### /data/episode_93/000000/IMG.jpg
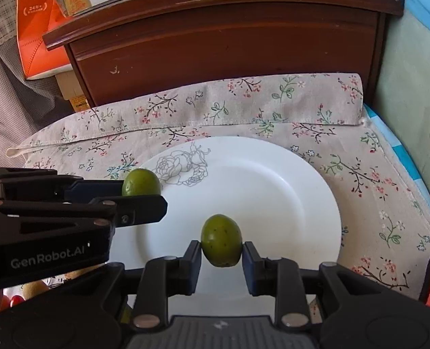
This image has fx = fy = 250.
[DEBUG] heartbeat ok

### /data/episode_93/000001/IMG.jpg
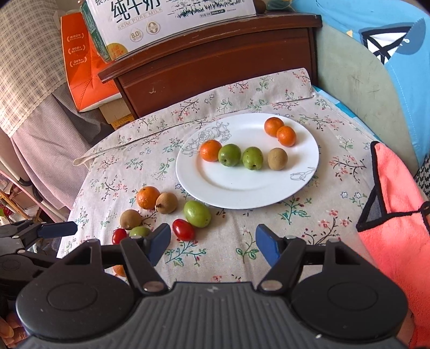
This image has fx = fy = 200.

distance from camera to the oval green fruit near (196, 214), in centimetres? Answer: 21.5
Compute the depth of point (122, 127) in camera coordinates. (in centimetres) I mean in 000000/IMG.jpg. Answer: 33.7
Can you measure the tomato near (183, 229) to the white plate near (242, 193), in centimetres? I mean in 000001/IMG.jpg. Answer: 7.9
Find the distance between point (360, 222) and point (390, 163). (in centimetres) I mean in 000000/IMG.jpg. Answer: 10.1
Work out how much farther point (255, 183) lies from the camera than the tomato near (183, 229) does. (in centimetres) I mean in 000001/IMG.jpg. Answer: 3.3
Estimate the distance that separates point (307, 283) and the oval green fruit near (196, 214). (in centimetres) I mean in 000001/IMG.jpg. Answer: 16.8
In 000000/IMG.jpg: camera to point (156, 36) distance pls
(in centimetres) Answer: 28.5
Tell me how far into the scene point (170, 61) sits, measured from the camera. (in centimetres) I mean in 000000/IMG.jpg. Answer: 31.2
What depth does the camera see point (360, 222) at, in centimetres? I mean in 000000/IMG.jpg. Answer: 20.0
